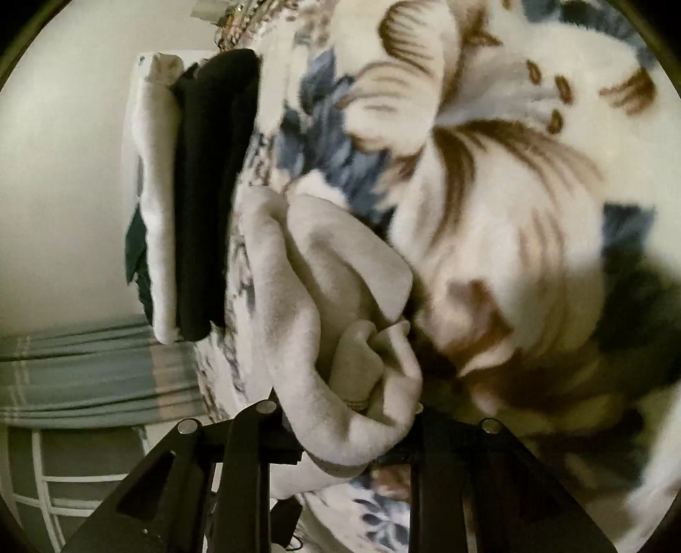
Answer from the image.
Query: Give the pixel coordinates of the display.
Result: Not in this picture.
Query: Estimate the distance between the camera and the floral blanket at (x=489, y=192). I need it in centimeters. Just the number.
Result: 8.0
